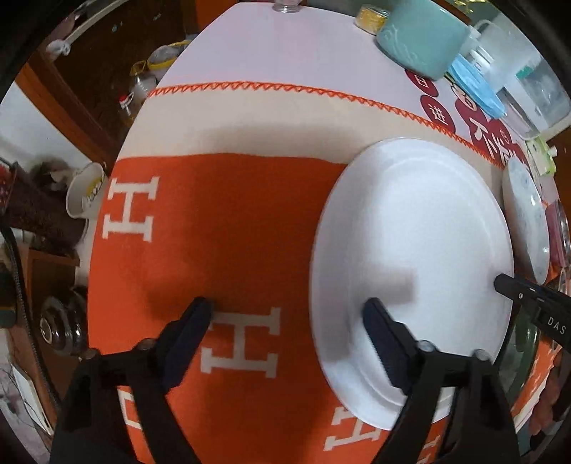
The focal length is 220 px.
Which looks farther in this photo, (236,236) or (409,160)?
(409,160)

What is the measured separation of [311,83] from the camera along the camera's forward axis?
0.142m

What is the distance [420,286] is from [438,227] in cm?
4.5

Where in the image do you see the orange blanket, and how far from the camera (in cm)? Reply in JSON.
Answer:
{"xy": [221, 228], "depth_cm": 11.2}

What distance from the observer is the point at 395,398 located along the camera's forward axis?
3.86 inches

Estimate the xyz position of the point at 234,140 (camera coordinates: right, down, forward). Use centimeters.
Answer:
(-3.1, -6.2, 12.2)

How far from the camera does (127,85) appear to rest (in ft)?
2.213

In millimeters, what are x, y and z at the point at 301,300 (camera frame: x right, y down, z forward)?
(9, 30, 109)

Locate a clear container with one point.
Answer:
(528,82)

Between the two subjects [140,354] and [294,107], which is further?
[294,107]

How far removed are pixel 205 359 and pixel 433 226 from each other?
16.4 centimetres

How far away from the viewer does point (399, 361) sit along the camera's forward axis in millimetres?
65

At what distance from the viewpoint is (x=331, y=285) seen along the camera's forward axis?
0.111 metres

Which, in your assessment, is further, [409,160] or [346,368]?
[409,160]

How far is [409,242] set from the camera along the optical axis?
0.122 m

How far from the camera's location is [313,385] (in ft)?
0.331

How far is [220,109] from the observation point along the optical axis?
127 mm

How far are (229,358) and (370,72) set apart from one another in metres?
0.263

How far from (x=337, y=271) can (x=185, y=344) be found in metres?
0.082

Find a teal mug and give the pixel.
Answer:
(421, 36)
